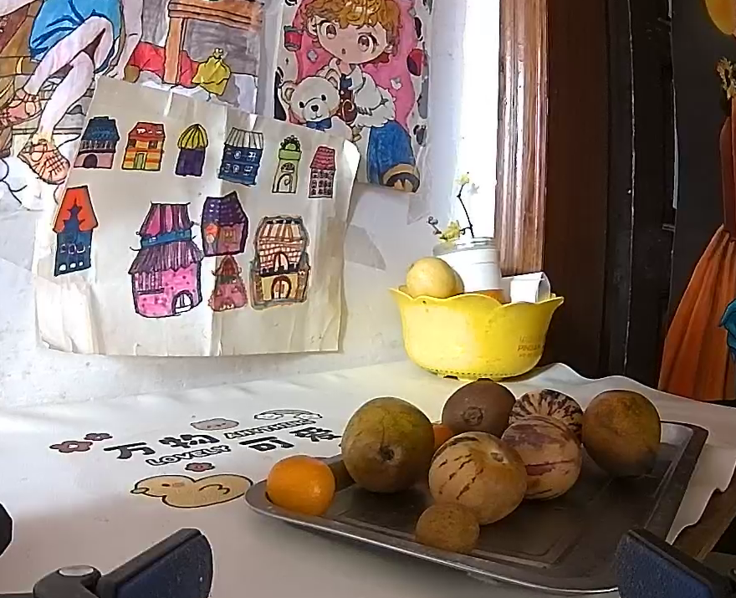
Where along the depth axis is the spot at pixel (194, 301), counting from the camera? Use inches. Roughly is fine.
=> roughly 24 in
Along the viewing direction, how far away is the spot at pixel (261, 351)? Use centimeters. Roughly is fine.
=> roughly 67 cm
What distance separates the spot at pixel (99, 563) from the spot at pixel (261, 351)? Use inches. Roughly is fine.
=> roughly 17 in
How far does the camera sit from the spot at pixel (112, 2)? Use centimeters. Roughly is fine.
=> roughly 52 cm
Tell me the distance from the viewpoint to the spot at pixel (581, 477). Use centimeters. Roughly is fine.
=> roughly 36 cm
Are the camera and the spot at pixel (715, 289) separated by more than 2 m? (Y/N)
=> N
